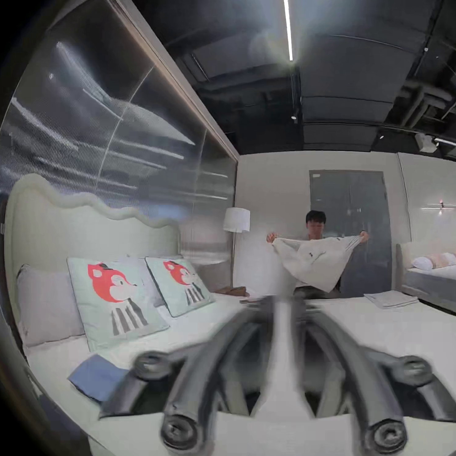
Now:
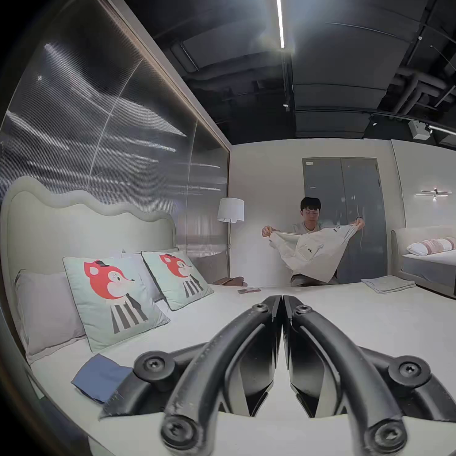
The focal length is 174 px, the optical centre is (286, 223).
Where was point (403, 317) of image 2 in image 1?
[403, 333]
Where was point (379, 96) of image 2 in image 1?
[386, 109]
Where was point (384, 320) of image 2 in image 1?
[384, 336]
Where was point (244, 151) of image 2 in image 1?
[252, 162]
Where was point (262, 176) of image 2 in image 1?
[269, 186]
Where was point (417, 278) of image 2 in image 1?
[420, 293]
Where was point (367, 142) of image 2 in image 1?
[374, 155]
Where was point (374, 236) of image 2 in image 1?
[379, 250]
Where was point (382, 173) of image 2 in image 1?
[388, 186]
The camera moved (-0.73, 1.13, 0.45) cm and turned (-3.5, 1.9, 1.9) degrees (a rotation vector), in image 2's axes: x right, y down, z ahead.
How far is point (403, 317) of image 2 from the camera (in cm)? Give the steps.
Same point in image 1: (403, 333)
Lens distortion: too large to triangulate
Depth by eye ≈ 56.5 cm
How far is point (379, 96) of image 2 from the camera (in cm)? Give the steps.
Same point in image 1: (386, 109)
Lens distortion: too large to triangulate
Depth by eye ≈ 178.7 cm
